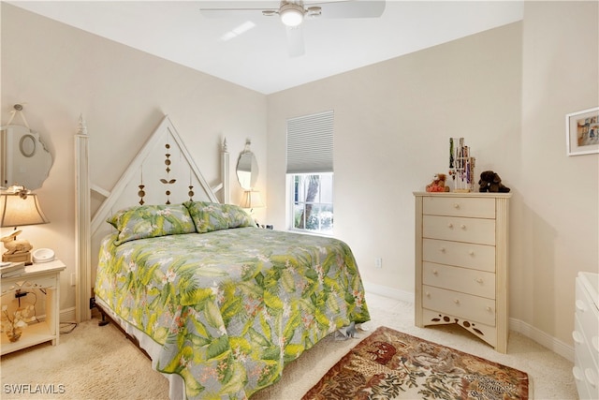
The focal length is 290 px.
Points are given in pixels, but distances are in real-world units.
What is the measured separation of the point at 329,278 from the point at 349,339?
0.58 m

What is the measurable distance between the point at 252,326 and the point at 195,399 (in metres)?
0.42

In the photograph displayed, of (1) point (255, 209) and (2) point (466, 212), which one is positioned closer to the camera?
(2) point (466, 212)

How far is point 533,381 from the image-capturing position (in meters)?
1.83

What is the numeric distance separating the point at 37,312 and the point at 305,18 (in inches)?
131

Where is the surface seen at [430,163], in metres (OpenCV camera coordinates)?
(1.37, -0.38, 3.03)

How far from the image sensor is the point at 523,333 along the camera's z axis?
246 cm

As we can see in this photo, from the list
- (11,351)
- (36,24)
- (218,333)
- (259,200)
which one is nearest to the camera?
(218,333)

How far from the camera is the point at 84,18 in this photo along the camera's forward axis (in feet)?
8.36

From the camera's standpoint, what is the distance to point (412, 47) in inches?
119

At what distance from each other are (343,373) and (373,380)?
0.20 metres

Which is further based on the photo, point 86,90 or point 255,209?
point 255,209

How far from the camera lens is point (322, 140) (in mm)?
3932

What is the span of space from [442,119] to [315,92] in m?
1.71

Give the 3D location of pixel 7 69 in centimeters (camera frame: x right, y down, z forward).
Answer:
(-236, -105, 233)

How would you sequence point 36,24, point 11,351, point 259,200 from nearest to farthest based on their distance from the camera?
point 11,351
point 36,24
point 259,200

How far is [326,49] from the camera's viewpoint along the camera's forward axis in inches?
120

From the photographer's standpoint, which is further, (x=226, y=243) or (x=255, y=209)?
(x=255, y=209)

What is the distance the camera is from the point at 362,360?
6.77 ft

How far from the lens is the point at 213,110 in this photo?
3812 millimetres

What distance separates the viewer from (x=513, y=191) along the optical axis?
8.36 ft

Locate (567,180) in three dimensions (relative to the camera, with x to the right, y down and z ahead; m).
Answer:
(1.94, -0.14, 2.08)

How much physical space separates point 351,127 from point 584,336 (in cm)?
280
